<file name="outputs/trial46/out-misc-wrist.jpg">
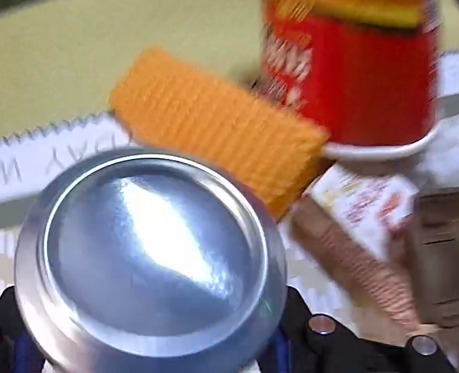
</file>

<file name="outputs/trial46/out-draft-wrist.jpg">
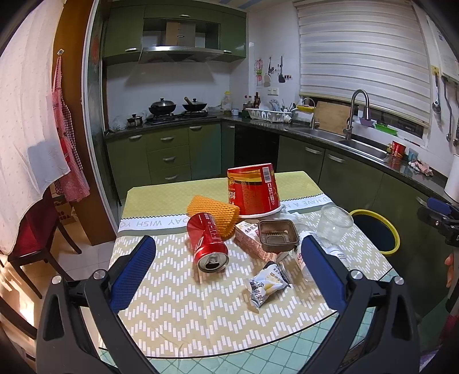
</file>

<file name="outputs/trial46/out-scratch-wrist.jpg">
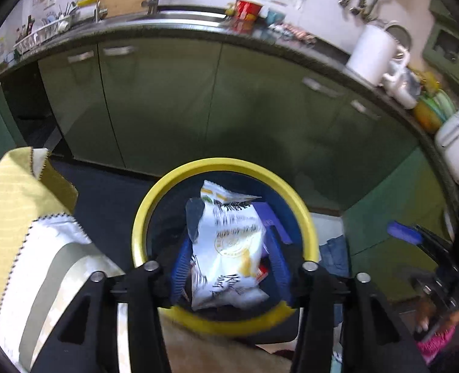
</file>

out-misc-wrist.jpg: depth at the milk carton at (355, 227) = 7.5 in
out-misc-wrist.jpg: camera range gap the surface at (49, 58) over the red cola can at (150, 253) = 7.2 in
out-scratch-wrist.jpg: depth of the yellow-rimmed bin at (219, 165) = 10.6 in
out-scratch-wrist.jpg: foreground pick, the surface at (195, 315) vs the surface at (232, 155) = The surface at (195, 315)
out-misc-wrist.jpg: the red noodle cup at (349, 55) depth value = 6.7 in
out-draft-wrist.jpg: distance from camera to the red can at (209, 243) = 10.9 in
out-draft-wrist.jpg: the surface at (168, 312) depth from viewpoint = 8.6 in
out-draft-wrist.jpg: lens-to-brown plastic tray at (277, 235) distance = 12.8 in
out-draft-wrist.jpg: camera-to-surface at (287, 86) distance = 64.6 in
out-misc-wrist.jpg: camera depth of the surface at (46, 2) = 11.2 in
